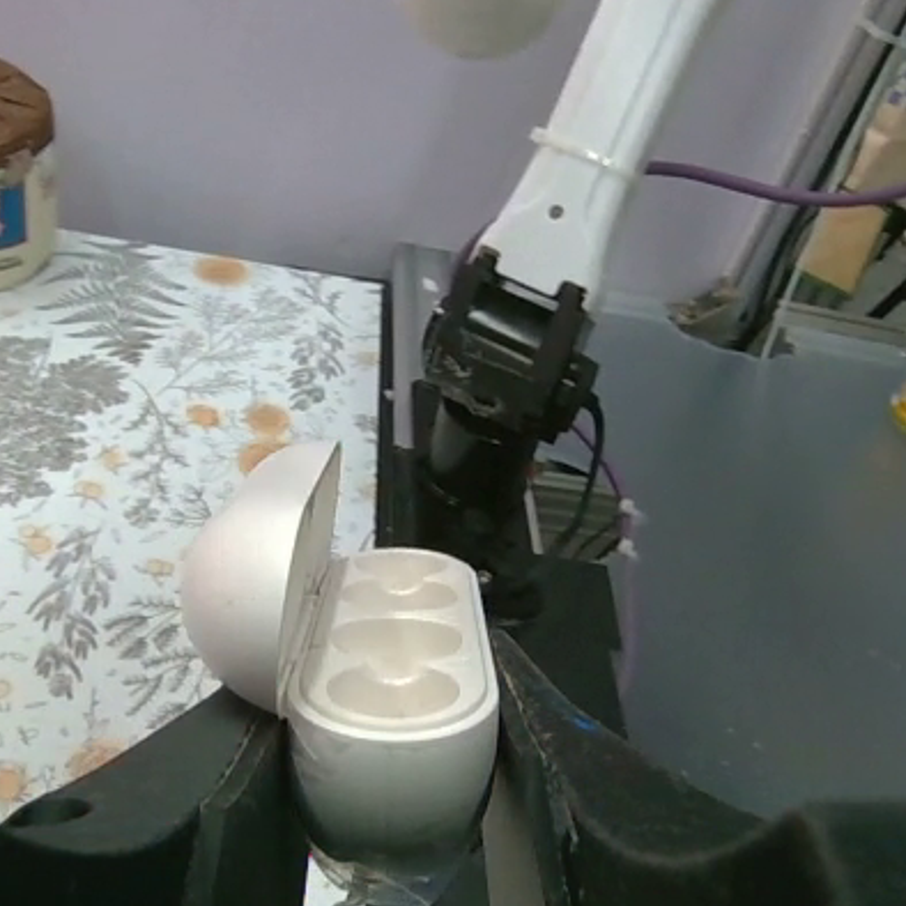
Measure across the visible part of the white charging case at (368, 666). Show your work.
Actual span ≈ 4.8 cm
Edges: (253, 475), (470, 835)
Span in pixels = √((470 - 253)² + (835 - 475)²) = 420 px
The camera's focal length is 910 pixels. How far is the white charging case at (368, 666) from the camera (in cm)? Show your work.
Distance from the camera = focal length · actual span / span in pixels = 910 · 4.8 / 420 = 10.4 cm
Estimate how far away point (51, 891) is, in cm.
4.2
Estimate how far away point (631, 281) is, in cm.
77.8
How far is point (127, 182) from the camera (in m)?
0.702
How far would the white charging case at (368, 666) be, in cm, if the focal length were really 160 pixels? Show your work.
Distance from the camera = focal length · actual span / span in pixels = 160 · 4.8 / 420 = 1.8 cm
